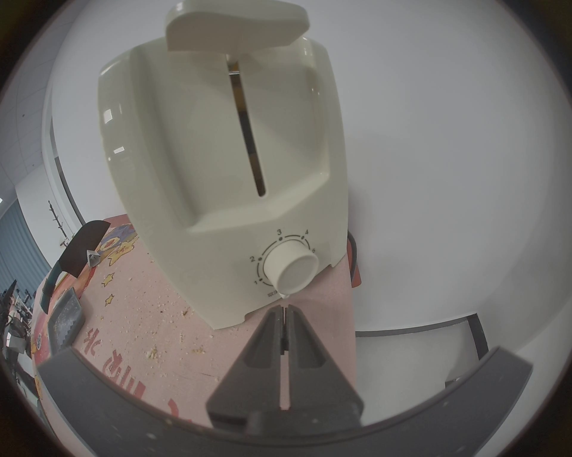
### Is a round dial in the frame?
Yes.

